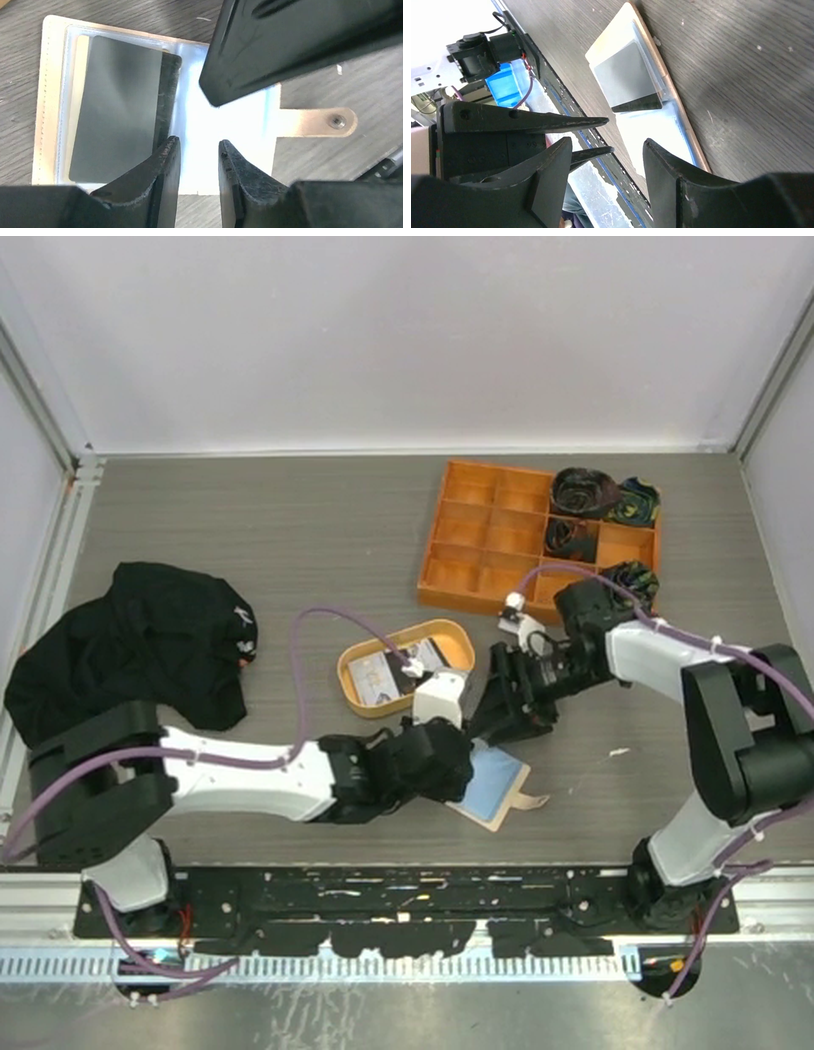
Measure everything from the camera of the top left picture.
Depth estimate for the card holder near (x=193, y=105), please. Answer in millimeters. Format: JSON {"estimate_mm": 181}
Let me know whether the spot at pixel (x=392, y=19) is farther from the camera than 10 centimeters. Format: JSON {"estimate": false}
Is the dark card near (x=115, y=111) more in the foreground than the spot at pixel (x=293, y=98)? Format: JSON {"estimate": true}
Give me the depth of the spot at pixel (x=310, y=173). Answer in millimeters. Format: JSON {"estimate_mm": 223}
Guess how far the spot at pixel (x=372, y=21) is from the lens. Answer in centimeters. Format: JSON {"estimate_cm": 8.0}
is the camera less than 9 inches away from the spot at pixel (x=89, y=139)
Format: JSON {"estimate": true}
